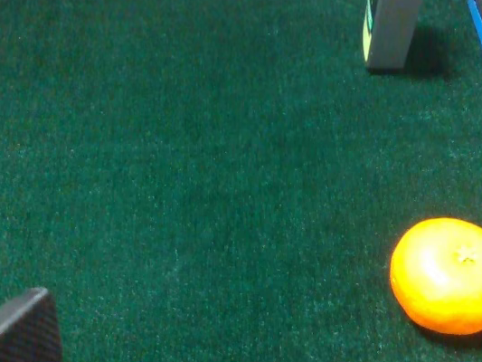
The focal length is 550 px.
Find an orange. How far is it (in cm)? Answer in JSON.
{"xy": [452, 275], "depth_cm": 33.0}
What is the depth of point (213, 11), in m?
0.547
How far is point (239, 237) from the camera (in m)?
0.408
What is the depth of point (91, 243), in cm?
40.8
